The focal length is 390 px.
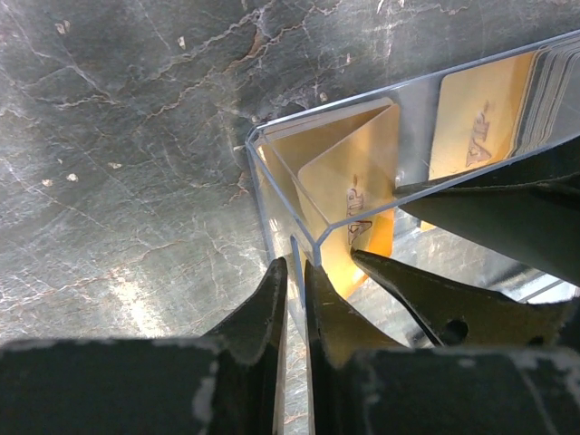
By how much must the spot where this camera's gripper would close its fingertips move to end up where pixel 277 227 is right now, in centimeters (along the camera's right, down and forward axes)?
(-0.8, -1.5, 2.4)

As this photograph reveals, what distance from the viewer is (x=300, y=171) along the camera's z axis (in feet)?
0.491

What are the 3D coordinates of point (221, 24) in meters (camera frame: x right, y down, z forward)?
(-0.020, -0.058, 0.118)

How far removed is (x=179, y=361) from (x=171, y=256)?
13.5 centimetres

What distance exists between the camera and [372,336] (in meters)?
0.080

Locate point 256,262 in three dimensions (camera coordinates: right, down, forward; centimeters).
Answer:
(-1.6, 2.1, 18.3)

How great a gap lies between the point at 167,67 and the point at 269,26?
0.113ft

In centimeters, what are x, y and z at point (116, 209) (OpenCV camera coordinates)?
(-6.1, -0.3, 14.1)

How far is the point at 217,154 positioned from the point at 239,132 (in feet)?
0.037

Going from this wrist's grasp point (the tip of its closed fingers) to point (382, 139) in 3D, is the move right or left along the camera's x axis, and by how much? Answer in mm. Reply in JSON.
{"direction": "right", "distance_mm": 35}

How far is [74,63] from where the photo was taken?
11.0 centimetres

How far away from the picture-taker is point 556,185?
101 mm

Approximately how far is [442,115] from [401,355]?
0.160 meters

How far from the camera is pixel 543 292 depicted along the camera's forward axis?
1.035 feet

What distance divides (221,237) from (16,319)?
0.270 feet

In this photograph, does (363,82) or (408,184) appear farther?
(408,184)

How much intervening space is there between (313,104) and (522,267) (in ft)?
0.824

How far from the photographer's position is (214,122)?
136 millimetres

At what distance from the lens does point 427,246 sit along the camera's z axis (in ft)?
0.762

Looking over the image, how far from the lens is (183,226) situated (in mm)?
156

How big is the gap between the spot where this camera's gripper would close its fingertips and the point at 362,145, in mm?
55

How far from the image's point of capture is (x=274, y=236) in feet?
0.584

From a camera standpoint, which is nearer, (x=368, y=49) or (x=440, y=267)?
(x=368, y=49)

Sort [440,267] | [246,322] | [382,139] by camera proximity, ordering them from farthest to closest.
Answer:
[440,267] > [382,139] > [246,322]

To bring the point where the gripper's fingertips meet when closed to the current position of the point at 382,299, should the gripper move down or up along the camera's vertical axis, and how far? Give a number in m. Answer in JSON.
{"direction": "down", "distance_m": 0.033}

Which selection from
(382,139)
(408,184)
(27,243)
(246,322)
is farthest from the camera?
(408,184)

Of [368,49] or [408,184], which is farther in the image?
[408,184]
